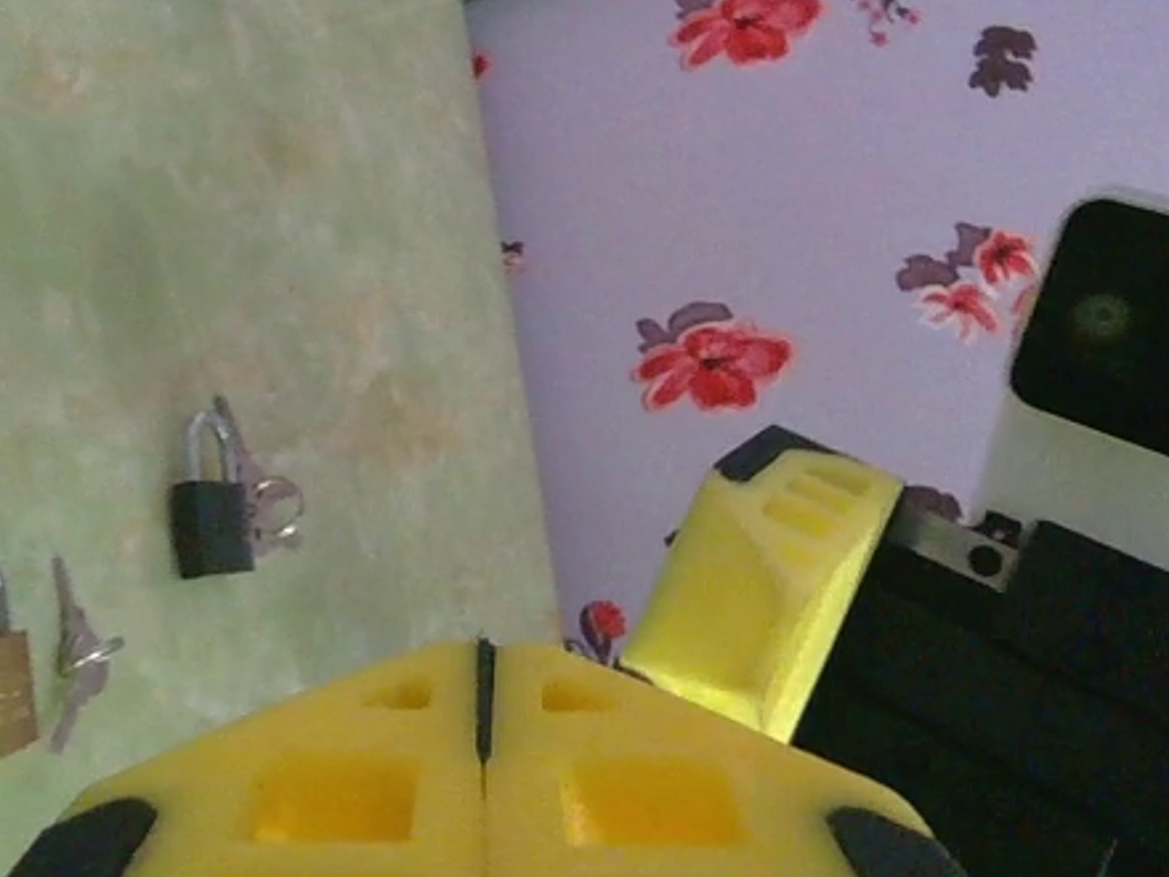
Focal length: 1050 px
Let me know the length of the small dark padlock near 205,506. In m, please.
0.047
